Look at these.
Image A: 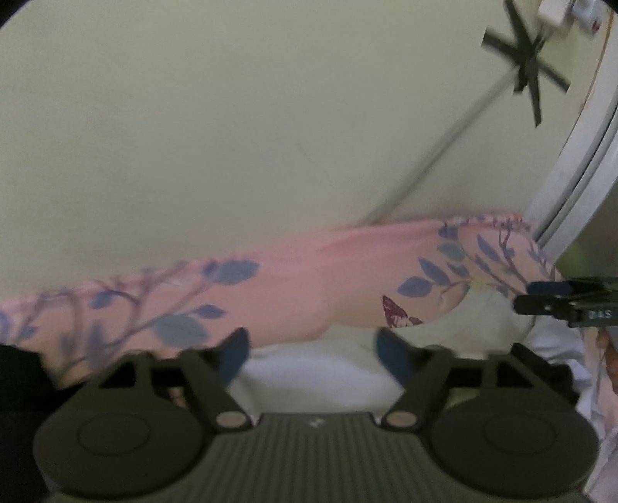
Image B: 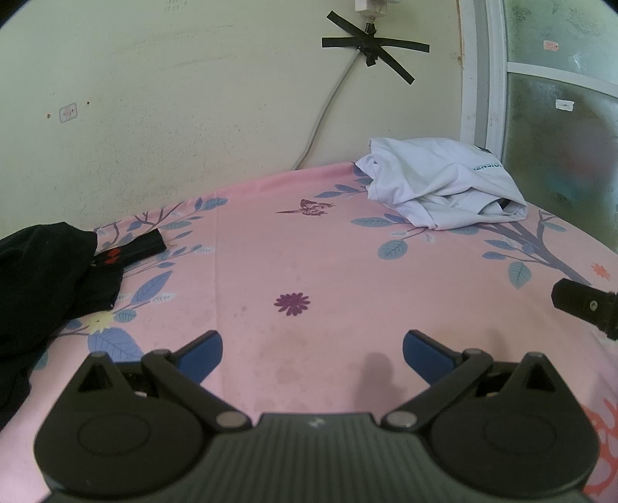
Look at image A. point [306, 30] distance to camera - 0.154 meters
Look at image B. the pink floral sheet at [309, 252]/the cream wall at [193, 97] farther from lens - the cream wall
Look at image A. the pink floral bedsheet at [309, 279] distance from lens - 0.300 meters
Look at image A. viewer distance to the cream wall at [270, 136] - 0.215 meters
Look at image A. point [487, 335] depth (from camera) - 0.279 meters
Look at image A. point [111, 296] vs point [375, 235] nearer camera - point [111, 296]
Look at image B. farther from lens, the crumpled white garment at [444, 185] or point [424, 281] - the crumpled white garment at [444, 185]
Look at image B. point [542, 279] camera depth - 0.223 meters
